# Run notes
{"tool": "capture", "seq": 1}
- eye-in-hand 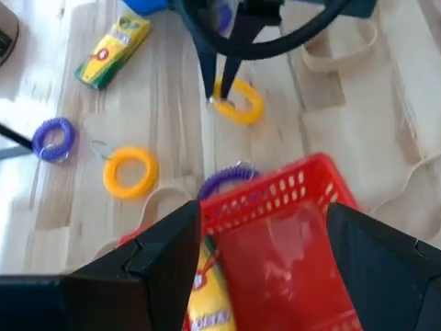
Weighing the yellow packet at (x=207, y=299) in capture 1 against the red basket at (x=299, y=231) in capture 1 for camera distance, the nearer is the yellow packet.
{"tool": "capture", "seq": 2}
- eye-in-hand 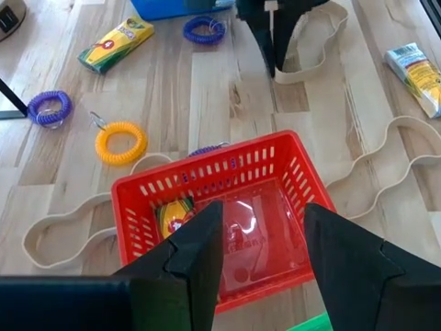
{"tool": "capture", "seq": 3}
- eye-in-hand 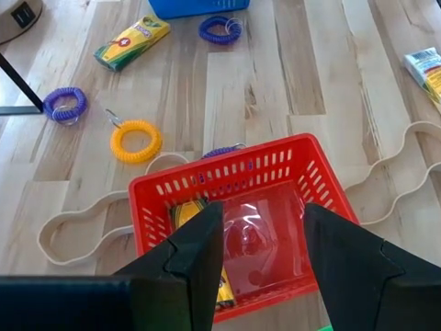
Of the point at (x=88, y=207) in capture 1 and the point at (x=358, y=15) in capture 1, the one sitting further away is the point at (x=88, y=207) in capture 1.
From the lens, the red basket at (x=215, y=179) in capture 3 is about 254 mm away.
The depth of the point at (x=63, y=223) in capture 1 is 285 mm.
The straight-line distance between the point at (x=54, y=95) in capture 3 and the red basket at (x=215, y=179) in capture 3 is 230 mm.
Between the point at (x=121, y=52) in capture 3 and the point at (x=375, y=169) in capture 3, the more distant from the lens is the point at (x=121, y=52) in capture 3.
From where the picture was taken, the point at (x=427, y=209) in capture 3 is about 258 mm away.
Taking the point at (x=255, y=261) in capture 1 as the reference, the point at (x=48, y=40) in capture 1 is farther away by 161 mm.
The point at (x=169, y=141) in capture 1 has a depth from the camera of 288 mm.
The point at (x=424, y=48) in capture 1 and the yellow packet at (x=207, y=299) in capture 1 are 278 mm apart.
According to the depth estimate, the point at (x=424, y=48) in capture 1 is 255 mm from the camera.
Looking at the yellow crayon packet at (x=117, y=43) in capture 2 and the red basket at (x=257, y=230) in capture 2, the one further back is the yellow crayon packet.
